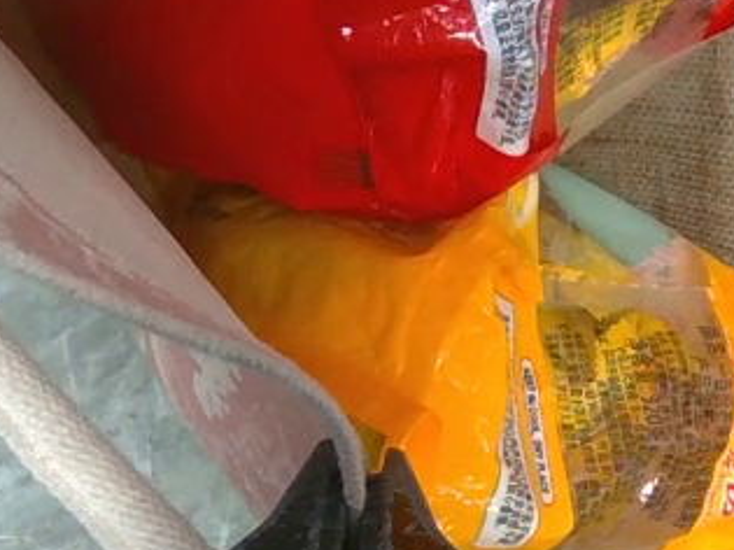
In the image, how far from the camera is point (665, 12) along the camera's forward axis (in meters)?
0.20

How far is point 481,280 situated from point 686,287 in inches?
2.92

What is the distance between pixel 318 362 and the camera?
0.20 m

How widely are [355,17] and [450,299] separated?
5.5cm

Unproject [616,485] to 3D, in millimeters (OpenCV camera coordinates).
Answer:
(57, 48, 223)

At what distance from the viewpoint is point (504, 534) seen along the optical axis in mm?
198

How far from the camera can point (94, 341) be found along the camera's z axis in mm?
335

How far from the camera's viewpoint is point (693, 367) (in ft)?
0.77

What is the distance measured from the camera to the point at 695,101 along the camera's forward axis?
278 mm

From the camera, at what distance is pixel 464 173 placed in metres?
0.18

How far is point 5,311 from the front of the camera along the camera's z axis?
0.32 m

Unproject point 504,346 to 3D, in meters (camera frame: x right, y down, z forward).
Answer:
(0.027, 0.014, 0.198)

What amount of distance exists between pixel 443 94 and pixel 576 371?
7.3cm

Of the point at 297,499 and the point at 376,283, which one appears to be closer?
the point at 297,499

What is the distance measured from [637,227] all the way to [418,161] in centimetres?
9.1

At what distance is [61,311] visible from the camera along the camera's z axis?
32.8 centimetres

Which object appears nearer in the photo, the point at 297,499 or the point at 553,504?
the point at 297,499

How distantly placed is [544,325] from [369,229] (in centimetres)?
4.3

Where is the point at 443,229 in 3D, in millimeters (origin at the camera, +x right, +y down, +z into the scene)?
(15, -8, 194)

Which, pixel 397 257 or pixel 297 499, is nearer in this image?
pixel 297 499
